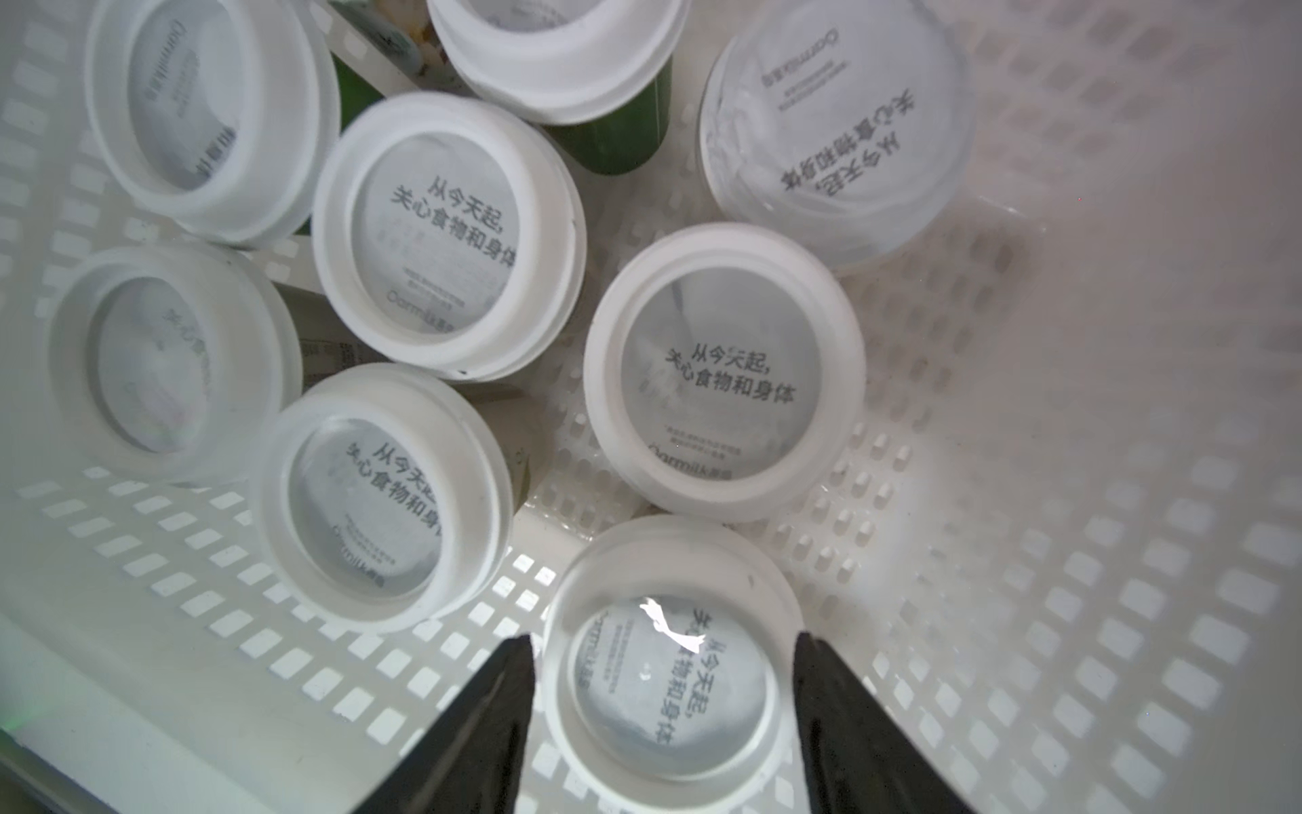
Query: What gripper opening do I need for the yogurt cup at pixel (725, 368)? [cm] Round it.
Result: Approximately 7 cm.
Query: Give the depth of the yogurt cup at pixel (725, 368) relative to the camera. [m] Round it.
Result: Its depth is about 0.12 m.
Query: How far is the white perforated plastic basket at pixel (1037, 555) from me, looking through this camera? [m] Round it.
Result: Estimated at 0.13 m.
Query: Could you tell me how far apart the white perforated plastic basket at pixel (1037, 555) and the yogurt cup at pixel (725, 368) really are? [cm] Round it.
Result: Estimated: 11 cm.
